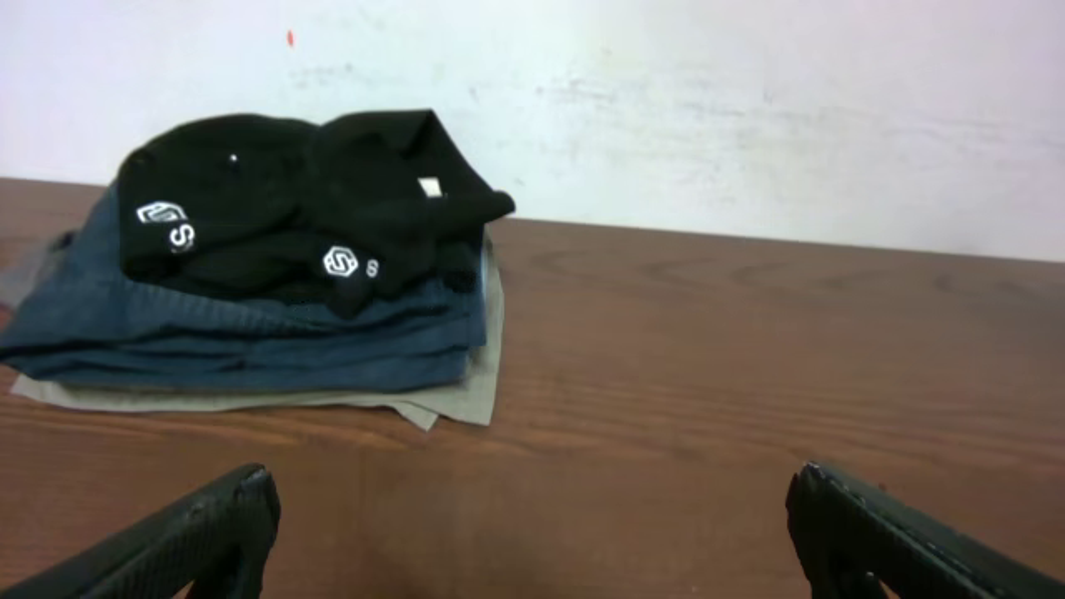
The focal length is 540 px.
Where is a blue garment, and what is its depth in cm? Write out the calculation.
Location: (112, 331)
Edges: (52, 277), (434, 384)
Apparent span = √((434 - 52)² + (384 - 277)²) = 397 px
True span ≈ 21.5 cm
Depth = focal length × true span / apparent span = 540 × 21.5 / 397 = 29.2 cm
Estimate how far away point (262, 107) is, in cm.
54.1
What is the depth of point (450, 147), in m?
0.451
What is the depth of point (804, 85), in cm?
54.9
